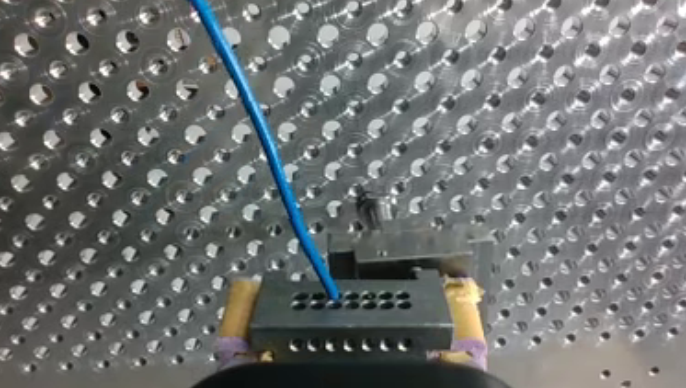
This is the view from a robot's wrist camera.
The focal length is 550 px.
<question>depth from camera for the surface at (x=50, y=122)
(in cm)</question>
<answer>About 23.9 centimeters from the camera.</answer>
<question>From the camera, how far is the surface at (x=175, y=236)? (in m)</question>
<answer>It's about 0.267 meters away.</answer>
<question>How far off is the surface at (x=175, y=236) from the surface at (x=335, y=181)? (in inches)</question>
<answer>About 3.2 inches apart.</answer>
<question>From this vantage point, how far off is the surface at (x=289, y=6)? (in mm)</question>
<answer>222 millimeters from the camera.</answer>
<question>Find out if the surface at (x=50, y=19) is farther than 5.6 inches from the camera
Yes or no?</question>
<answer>yes</answer>
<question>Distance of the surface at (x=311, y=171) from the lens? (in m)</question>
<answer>Around 0.255 meters.</answer>
